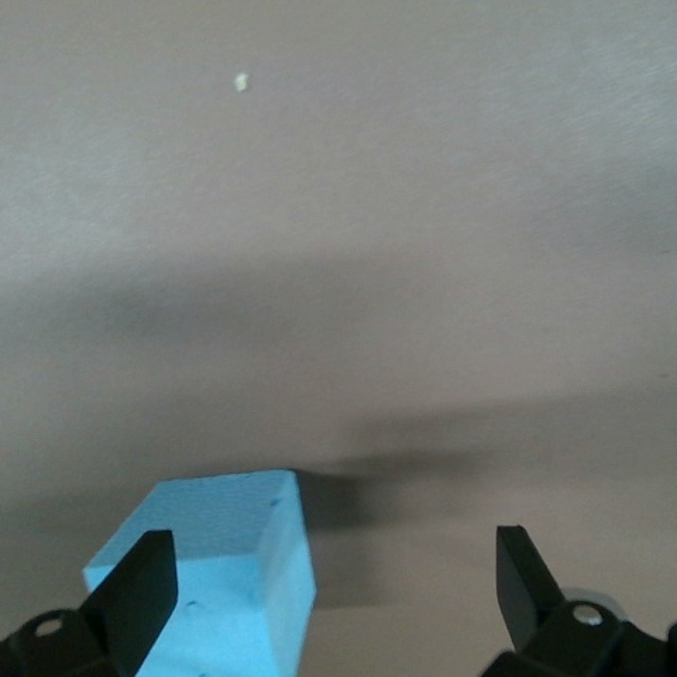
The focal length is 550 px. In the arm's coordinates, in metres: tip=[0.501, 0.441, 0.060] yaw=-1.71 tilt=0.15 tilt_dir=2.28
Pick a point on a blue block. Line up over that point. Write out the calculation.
Blue block: at (239, 619)
Where the gripper would land: (361, 449)
Offset right in the image: about -0.032 m
Offset up in the image: about -0.029 m
Image right, in the arm's axes = (cos(yaw), sin(yaw)) = (cos(-1.71), sin(-1.71)) = (-0.139, -0.990)
Image up, in the arm's axes = (-sin(yaw), cos(yaw)) = (0.990, -0.139)
Move = offset right * image right + offset up * image up = -0.032 * (-0.139, -0.990) + (-0.029) * (0.990, -0.139) = (-0.024, 0.036) m
New position = tip + move = (0.501, 0.441) + (-0.024, 0.036) = (0.477, 0.477) m
Distance to move = sqrt((-0.024)^2 + 0.036^2) = 0.043 m
Lined up before moving (within 0.02 m)? 0.043 >= 0.02, so no
